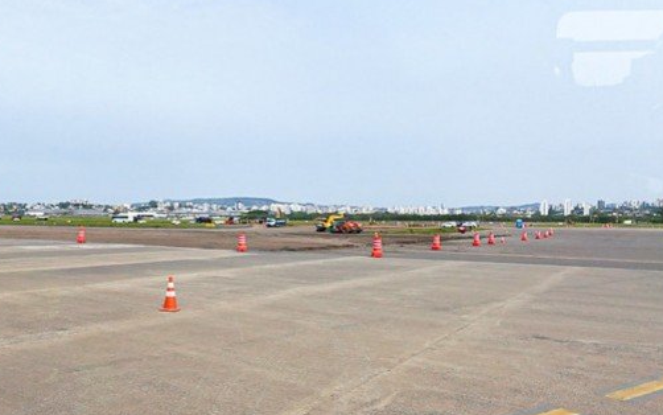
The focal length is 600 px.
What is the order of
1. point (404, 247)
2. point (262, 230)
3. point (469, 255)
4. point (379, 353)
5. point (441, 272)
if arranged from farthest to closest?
point (262, 230), point (404, 247), point (469, 255), point (441, 272), point (379, 353)

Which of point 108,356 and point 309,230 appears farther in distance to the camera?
point 309,230

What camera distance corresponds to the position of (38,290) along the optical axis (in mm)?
13577

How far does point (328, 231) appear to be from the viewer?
56140 millimetres

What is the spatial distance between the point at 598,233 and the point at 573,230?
9673mm

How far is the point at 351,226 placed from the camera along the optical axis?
5408 cm

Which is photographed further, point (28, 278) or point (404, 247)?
point (404, 247)

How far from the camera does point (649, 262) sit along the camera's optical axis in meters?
25.5

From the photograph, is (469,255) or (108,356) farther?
(469,255)

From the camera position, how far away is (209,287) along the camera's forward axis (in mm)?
15003

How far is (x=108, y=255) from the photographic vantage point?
24.4m

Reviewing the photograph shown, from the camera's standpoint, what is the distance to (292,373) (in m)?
7.21

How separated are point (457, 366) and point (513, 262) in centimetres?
1801

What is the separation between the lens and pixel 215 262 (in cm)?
2237

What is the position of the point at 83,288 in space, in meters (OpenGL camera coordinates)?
(-6.10, -2.01, -14.03)

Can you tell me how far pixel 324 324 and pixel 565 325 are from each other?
165 inches

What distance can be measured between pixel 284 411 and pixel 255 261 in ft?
58.3

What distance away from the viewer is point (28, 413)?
5.40 m

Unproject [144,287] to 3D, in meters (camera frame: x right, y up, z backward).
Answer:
(-4.72, -2.03, -14.55)

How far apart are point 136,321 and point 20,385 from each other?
3.87 metres

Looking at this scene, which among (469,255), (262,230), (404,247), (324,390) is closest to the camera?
(324,390)

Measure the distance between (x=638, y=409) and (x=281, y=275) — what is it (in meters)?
12.6

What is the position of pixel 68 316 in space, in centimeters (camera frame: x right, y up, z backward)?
(-482, -201, -1041)
